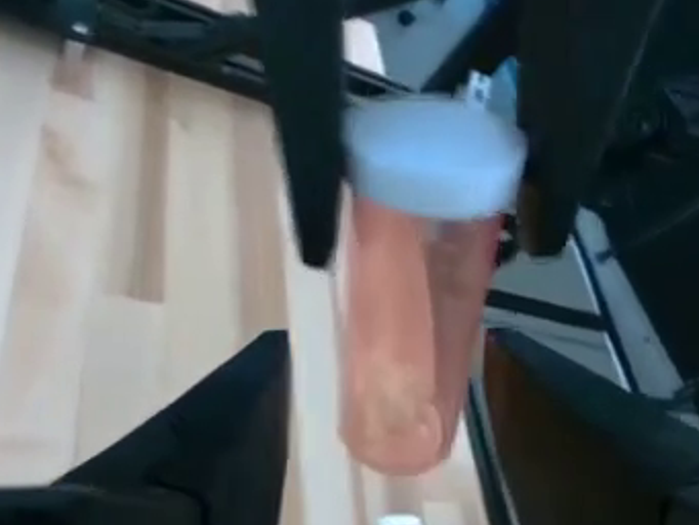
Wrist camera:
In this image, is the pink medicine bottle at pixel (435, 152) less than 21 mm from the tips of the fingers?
nope

